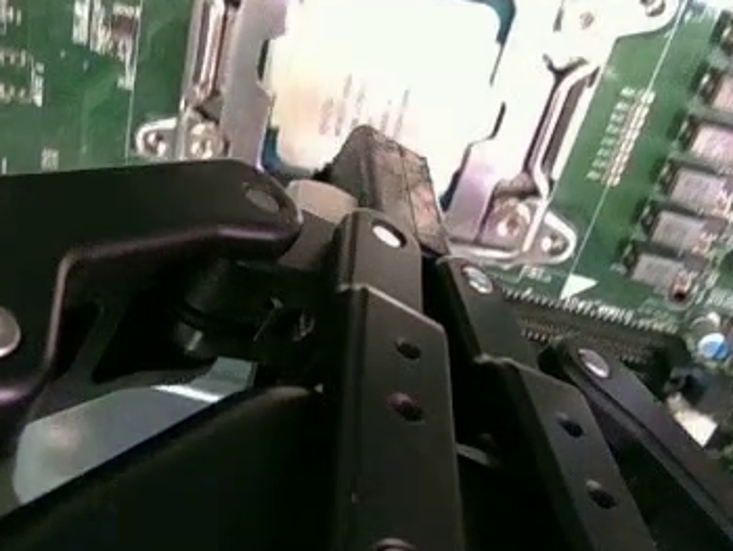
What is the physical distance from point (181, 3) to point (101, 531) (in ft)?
0.437

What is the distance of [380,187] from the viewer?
0.482ft

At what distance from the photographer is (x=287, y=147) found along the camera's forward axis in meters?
0.179

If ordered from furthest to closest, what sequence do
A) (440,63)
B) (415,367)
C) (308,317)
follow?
(440,63) > (308,317) > (415,367)

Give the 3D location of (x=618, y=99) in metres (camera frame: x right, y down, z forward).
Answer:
(0.053, -0.037, 0.175)

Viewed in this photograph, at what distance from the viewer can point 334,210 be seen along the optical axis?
0.436ft

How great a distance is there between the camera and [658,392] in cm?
20.1

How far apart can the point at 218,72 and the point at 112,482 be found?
12.0 centimetres

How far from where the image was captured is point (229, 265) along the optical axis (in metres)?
0.108

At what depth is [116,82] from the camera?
18.3 cm

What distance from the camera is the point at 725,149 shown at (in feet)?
0.565

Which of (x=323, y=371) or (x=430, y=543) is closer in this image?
(x=430, y=543)

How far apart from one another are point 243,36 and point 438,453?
0.113 m

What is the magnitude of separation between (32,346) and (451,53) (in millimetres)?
115

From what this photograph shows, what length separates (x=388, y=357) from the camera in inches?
3.64

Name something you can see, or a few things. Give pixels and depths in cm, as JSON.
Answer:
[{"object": "cpu", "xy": [382, 76], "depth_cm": 16.9}]

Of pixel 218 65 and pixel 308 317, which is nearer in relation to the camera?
pixel 308 317

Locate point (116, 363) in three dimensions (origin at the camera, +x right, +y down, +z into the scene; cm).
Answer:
(-3.2, 1.1, 10.5)
